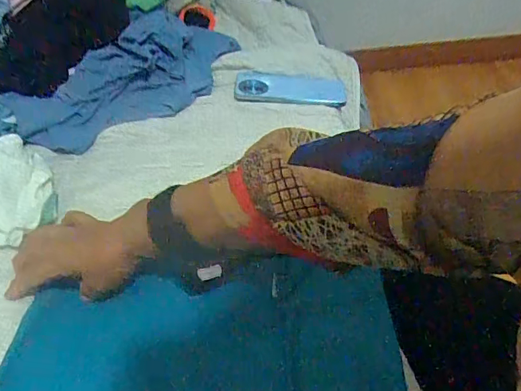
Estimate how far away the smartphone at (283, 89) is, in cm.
67.0
